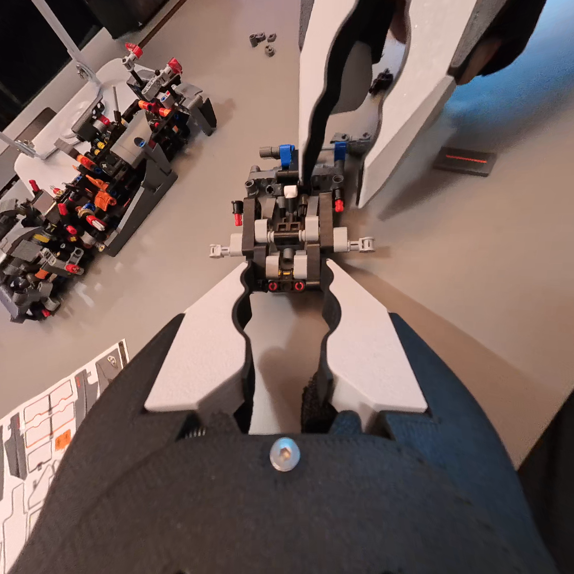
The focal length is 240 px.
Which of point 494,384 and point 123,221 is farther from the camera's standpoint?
point 123,221

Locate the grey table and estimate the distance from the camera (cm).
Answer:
[450,279], 14.1 cm

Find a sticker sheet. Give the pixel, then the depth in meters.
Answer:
(37, 428), 0.193 meters

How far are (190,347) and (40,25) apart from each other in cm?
133.8

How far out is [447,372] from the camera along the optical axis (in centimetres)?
7.0

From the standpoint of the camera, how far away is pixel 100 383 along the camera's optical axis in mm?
190

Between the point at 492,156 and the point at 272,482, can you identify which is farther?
the point at 492,156

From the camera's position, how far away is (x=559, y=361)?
4.55 inches

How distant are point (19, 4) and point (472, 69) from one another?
4.361 feet

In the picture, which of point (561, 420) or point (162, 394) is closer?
point (162, 394)

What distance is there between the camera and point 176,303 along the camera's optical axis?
0.19 meters

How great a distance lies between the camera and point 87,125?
24.2cm

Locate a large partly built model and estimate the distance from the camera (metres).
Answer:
(93, 198), 0.241 metres

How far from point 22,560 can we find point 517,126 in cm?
27.2

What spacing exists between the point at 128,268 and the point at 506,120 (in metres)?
0.31

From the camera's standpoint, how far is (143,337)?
19.2 centimetres

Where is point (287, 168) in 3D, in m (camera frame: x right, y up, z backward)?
(0.000, 0.090, -0.183)

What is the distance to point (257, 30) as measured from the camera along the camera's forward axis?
11.16 inches

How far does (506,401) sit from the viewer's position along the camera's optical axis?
117 millimetres

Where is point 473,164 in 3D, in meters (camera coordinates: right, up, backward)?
(0.120, 0.079, -0.155)
